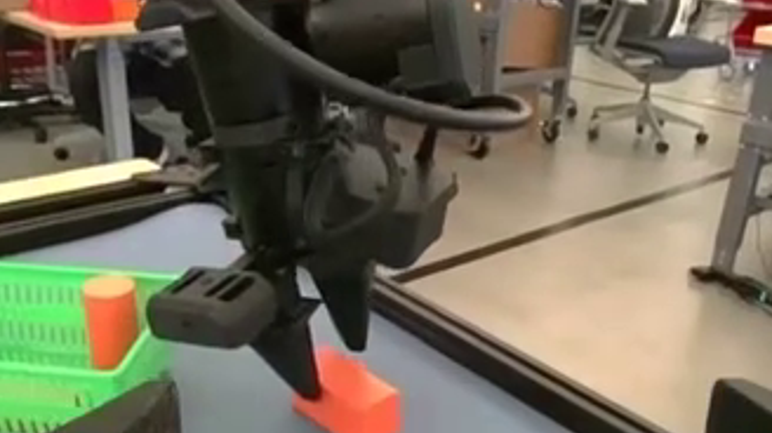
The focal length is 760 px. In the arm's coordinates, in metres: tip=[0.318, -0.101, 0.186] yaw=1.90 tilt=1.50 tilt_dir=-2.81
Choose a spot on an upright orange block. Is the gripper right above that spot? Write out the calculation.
Upright orange block: at (107, 318)
Spot straight below the gripper: below the picture
Gap right in the picture ≈ -0.160 m
Gap up in the picture ≈ 0.289 m
Picture right, in the arm's axes = (cos(yaw), sin(yaw)) = (cos(1.90), sin(1.90)) = (-0.323, 0.946)
Picture up, in the arm's axes = (-sin(yaw), cos(yaw)) = (-0.946, -0.323)
Move = gap right × picture right + gap up × picture up = -0.160 × (-0.323, 0.946) + 0.289 × (-0.946, -0.323) = (-0.222, -0.245) m
Goal = tip + move = (0.318, -0.101) + (-0.222, -0.245) = (0.096, -0.346) m
Distance to move = √((-0.222)² + (-0.245)²) = 0.331 m
Lined up (within 0.02 m)? 0.331 ≥ 0.02, so no
